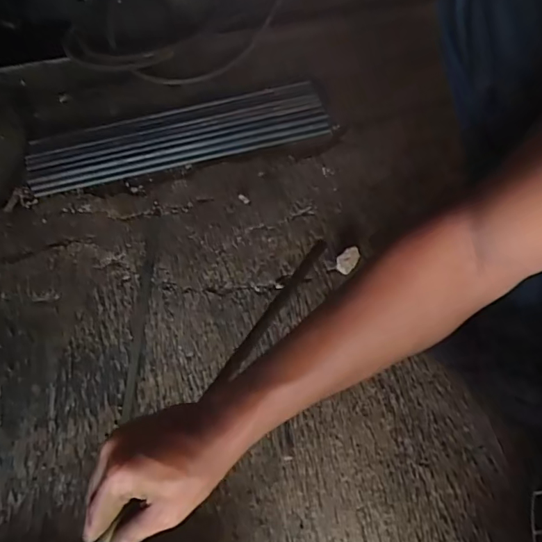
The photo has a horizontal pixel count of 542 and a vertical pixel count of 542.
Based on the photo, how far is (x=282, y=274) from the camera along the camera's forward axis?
27.79 inches

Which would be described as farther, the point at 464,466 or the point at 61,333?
the point at 61,333

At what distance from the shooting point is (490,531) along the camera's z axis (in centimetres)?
53.5

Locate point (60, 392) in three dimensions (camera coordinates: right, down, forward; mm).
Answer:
(-269, 156, 632)

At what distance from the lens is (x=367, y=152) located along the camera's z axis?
82.5 cm

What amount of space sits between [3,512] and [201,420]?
356 mm

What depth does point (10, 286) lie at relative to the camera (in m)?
0.722

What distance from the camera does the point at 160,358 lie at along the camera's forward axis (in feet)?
2.130

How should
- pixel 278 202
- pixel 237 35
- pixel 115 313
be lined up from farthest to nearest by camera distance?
pixel 237 35, pixel 278 202, pixel 115 313

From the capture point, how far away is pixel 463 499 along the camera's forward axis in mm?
553

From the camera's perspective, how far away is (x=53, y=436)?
1.980ft

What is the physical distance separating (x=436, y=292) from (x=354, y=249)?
13.54 inches

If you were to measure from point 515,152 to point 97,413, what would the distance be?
0.539 meters

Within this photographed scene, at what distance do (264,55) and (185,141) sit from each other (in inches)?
15.85

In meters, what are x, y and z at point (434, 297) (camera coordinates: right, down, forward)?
(0.119, 0.019, 0.360)

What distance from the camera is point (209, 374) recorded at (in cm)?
63.3

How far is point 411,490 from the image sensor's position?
55.9 centimetres

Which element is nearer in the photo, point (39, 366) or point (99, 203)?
point (39, 366)

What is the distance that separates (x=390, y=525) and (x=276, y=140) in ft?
1.996

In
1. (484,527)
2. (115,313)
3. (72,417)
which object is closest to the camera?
(484,527)

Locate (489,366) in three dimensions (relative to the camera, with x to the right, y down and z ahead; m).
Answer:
(0.236, 0.103, 0.535)

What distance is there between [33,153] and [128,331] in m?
0.387
